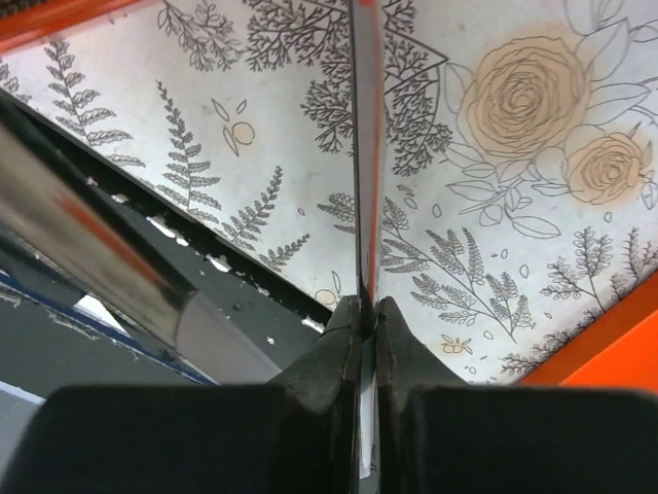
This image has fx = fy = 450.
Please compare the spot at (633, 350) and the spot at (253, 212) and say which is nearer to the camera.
The spot at (253, 212)
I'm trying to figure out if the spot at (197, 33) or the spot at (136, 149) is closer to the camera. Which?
The spot at (197, 33)
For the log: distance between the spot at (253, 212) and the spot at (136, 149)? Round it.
4 centimetres
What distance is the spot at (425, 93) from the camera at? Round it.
14 centimetres
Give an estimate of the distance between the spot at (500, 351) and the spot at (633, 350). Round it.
6 centimetres
